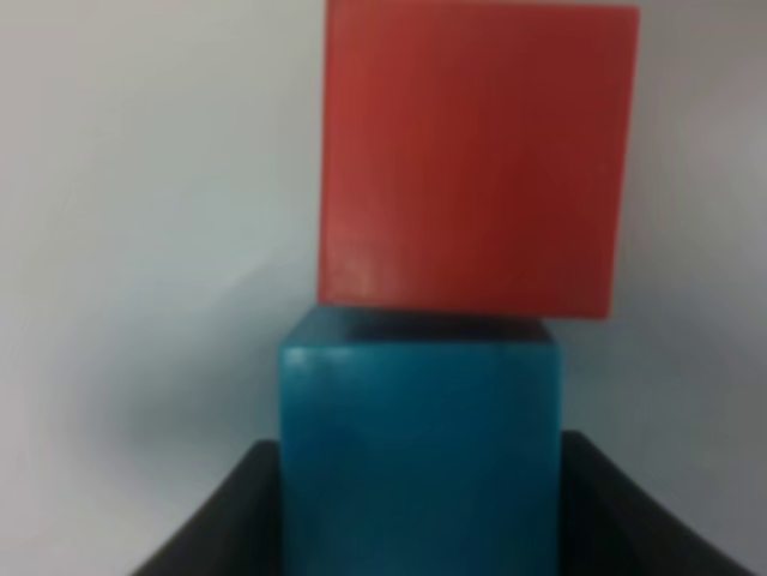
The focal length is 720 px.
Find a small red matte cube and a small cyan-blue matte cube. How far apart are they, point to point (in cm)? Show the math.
Small red matte cube: at (473, 157), depth ≈ 10.0 cm
Small cyan-blue matte cube: at (420, 420), depth ≈ 10.5 cm
Gap in the image plane ≈ 3.8 cm
Depth gap = 10.5 - 10.0 = 0.5 cm
Total distance = sqrt(gap in the image plane^2 + depth gap^2) = sqrt(3.8^2 + 0.5^2) = 3.8 cm
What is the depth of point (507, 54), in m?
0.10
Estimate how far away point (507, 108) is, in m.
0.10
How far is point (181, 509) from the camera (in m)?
0.14
